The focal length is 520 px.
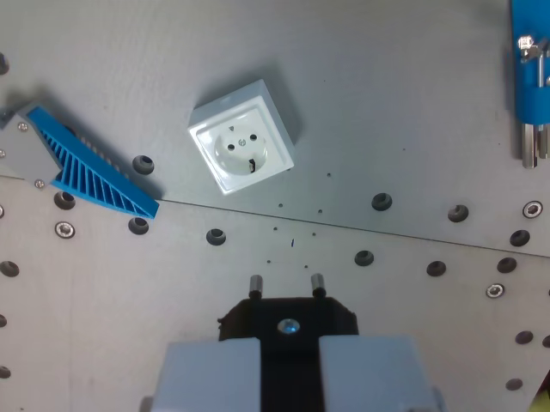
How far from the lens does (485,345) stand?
540 mm

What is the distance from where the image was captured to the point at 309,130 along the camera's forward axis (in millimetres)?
429

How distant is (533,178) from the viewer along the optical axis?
17.84 inches

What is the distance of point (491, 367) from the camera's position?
1.820 ft

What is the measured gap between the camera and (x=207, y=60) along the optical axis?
40.2cm

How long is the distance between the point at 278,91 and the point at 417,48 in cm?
11.0

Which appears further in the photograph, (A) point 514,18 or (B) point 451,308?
(B) point 451,308

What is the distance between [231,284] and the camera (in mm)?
502

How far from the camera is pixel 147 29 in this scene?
0.393 meters

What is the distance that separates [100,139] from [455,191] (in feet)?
0.992

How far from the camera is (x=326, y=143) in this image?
0.435m

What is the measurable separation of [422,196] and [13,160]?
0.333 m

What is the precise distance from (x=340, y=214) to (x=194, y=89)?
0.540 feet

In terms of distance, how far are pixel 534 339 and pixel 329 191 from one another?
27.4 cm

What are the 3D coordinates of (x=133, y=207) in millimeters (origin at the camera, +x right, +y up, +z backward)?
(-111, 5, -433)

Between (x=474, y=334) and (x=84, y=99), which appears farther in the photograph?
(x=474, y=334)

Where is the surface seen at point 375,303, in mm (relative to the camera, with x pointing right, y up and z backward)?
(104, -87, -514)

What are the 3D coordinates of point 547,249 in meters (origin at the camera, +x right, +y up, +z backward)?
(0.257, -0.033, -0.487)

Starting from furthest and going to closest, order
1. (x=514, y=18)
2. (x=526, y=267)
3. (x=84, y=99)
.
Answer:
(x=526, y=267) > (x=84, y=99) > (x=514, y=18)

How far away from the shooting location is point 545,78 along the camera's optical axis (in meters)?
0.381

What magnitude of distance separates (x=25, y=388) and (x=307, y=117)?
41.6 cm

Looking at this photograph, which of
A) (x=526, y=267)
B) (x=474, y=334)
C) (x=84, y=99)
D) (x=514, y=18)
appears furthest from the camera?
(x=474, y=334)

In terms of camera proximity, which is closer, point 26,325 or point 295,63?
point 295,63
